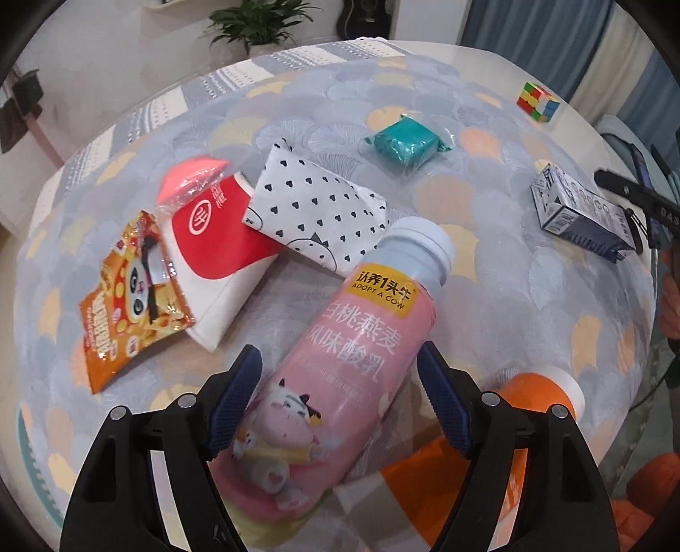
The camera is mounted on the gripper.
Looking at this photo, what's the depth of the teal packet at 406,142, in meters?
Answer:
approx. 0.172 meters
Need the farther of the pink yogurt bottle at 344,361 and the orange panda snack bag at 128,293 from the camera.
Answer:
the orange panda snack bag
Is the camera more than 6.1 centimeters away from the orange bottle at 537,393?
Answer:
yes
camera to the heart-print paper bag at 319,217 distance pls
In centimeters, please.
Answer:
approx. 12.6 centimeters
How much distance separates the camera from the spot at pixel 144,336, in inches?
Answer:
approx. 4.3 inches
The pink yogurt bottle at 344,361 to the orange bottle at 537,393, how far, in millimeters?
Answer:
approx. 87 millimeters
